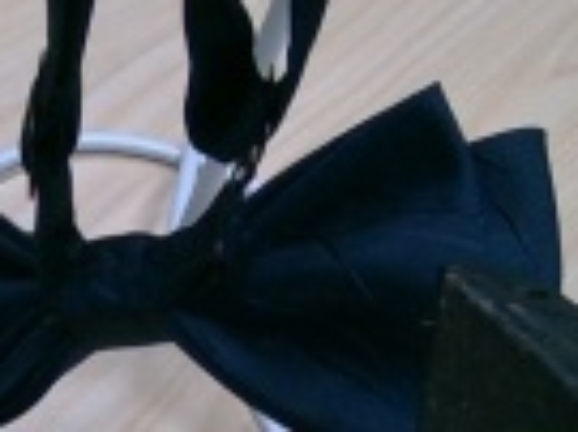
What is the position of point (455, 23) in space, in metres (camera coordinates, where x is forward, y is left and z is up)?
(0.418, -0.066, 0.078)

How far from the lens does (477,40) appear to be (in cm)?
41.7

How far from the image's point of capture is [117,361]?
0.250m

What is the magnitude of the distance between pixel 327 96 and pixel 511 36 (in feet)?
0.360

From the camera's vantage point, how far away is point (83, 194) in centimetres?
28.4

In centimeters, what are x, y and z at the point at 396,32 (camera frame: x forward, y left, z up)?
(40.0, -4.0, 7.3)

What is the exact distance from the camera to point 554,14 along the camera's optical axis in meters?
0.451

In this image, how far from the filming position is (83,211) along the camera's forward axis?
280mm

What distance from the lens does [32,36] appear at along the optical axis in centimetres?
32.3

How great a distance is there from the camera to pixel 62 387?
0.238 meters

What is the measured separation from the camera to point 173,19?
0.353m

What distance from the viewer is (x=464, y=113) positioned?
1.252ft

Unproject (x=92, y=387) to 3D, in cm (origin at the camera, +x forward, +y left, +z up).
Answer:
(24.1, 5.3, -4.6)
